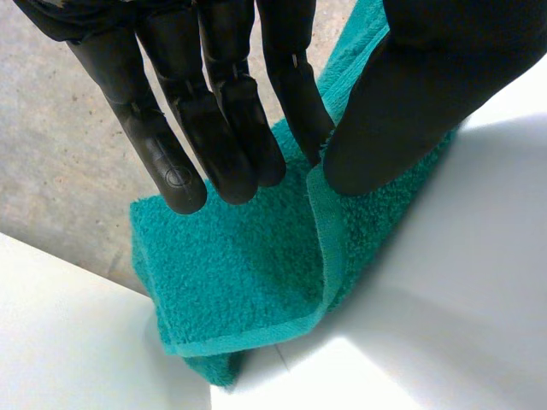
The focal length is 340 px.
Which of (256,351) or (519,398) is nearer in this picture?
(519,398)

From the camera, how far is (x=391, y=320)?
11.9 cm

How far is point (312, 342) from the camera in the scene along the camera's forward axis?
6.22 inches

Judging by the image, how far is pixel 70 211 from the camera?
15.73 inches

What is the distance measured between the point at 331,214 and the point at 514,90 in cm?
7.7

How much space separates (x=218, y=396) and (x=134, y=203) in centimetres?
14.6

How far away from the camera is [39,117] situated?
0.389 meters

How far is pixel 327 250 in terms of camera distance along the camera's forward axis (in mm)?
128

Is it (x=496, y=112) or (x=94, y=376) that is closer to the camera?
(x=496, y=112)

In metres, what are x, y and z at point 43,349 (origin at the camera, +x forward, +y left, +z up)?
(0.229, 0.160, -0.098)

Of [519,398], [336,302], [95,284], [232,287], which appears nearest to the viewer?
[519,398]

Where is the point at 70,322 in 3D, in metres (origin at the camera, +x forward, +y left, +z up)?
(0.277, 0.170, -0.095)

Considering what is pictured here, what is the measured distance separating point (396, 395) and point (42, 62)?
478mm

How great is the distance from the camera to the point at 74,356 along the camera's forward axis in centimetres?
23.8

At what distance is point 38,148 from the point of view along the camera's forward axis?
0.390 meters

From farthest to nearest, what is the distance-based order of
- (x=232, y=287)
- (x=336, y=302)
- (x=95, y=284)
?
(x=95, y=284)
(x=232, y=287)
(x=336, y=302)

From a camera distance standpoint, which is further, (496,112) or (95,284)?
(95,284)

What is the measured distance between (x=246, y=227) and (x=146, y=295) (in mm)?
295

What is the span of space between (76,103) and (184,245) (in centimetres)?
31.5

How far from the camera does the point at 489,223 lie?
100mm

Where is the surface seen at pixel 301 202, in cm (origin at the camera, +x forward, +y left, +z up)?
(16.7, -1.3, 0.3)

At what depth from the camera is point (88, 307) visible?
31.6cm

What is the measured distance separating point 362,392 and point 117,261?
1.230ft
